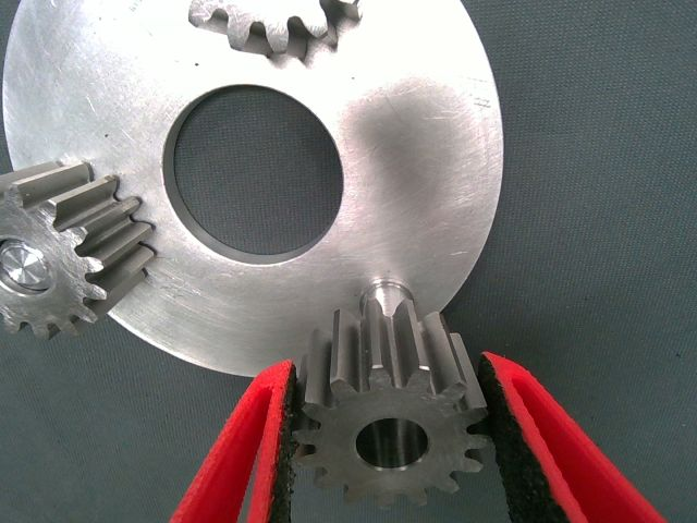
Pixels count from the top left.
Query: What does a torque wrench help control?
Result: How tightly a bolt is fastened
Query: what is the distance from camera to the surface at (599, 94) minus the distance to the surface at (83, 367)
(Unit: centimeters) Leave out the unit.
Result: -4.1
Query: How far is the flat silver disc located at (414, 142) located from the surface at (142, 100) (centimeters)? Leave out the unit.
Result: 7.3
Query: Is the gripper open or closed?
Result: Closed around an object
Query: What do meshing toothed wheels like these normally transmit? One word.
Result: Motion
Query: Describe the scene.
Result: A gripper with red fingers holds a metal gear near a short pin on a round silver plate. The plate has a large hole in the middle, and two other gears are partly visible at the left and top. Everything is set on a dark grey-green surface.
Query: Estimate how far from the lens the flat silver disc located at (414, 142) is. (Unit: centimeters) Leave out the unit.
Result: 11.2
